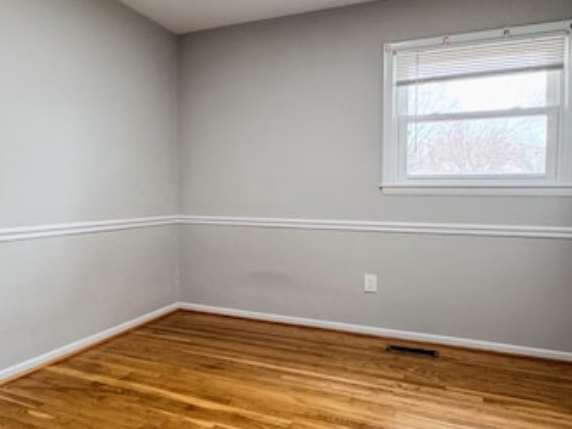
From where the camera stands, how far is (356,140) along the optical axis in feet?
11.1

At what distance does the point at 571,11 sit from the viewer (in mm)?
2999

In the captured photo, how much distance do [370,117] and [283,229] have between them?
1019mm

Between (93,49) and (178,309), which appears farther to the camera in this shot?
(178,309)

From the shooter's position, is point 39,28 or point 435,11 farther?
point 435,11

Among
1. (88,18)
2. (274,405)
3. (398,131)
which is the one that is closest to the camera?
(274,405)

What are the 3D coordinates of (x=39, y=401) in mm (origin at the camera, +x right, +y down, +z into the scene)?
(-1185, 900, 1998)

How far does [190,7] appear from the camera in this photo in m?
3.26

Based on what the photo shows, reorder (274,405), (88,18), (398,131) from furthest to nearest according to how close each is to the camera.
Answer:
1. (398,131)
2. (88,18)
3. (274,405)

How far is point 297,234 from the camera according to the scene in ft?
11.6

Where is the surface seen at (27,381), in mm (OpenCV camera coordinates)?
(-1387, 892, 2221)

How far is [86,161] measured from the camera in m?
2.78

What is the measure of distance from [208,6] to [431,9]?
1.49 meters

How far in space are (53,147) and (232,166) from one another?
58.8 inches

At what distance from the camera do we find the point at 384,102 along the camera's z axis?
3.31 metres

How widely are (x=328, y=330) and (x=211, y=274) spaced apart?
1045mm

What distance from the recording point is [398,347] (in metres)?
3.10

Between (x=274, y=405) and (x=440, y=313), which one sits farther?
(x=440, y=313)

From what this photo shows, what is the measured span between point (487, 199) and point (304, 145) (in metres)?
1.25

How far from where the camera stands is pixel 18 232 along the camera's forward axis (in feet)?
7.50

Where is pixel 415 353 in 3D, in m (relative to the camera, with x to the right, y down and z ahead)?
(0.78, 0.88, 3.03)

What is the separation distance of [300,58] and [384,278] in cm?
171

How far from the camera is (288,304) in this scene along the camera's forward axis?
140 inches
